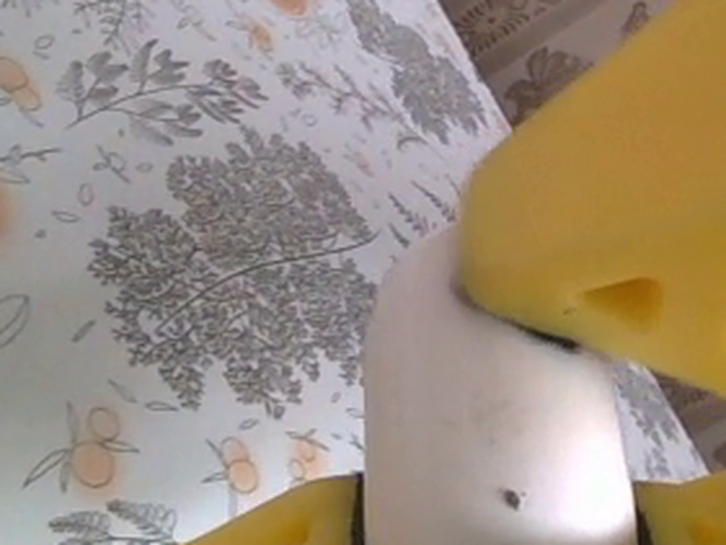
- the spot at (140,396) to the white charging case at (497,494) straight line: 19.5 centimetres
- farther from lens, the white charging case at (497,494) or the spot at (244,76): the spot at (244,76)
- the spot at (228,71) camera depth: 36.8 centimetres
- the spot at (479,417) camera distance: 7.4 centimetres
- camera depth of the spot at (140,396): 25.5 centimetres
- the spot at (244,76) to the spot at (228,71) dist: 1.0 centimetres
